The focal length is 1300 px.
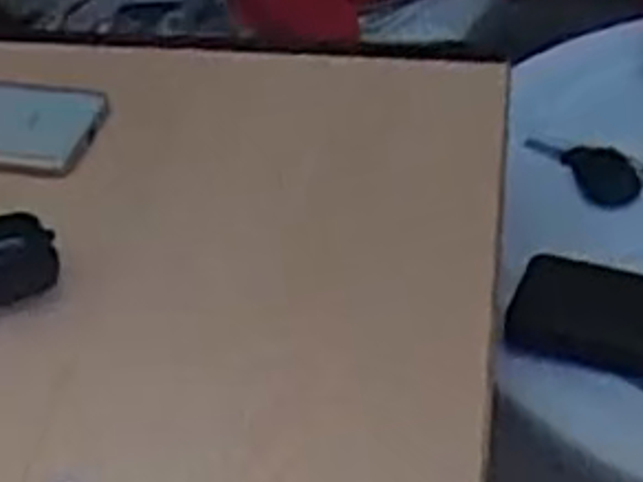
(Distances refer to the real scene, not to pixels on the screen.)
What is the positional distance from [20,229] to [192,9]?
2.528 feet

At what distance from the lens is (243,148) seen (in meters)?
0.811

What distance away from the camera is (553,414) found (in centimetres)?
69.9

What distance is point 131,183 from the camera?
2.590 feet

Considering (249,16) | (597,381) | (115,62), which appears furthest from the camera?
(249,16)

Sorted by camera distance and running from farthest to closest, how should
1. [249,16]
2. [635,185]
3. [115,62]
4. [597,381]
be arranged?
[249,16] > [635,185] > [115,62] > [597,381]

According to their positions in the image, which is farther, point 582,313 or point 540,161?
point 540,161

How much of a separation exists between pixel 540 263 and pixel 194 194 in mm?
217

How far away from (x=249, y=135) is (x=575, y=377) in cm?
24.7

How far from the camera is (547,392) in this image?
0.718 metres

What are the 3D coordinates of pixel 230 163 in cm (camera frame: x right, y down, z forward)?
(-5.7, -4.8, 81.4)

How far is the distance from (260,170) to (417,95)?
4.46 inches

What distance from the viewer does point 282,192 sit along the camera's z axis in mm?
836

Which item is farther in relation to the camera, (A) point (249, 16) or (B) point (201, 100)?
(A) point (249, 16)

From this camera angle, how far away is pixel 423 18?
1.385m

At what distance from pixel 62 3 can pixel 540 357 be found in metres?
0.862

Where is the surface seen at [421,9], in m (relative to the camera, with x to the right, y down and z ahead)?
(0.106, -0.244, 1.387)

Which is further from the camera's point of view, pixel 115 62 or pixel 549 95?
pixel 549 95

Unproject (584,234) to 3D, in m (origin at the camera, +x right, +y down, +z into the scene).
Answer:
(0.179, -0.004, 0.888)

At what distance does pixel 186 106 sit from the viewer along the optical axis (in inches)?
31.12

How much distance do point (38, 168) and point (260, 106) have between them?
145 millimetres

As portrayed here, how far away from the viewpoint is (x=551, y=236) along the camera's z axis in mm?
861

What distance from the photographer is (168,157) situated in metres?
0.789
